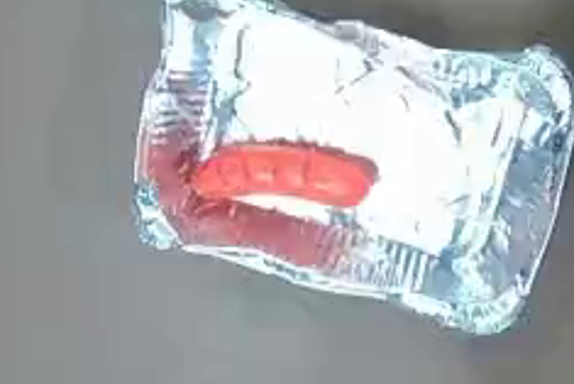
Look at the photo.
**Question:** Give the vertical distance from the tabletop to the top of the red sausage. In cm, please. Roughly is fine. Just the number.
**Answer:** 2

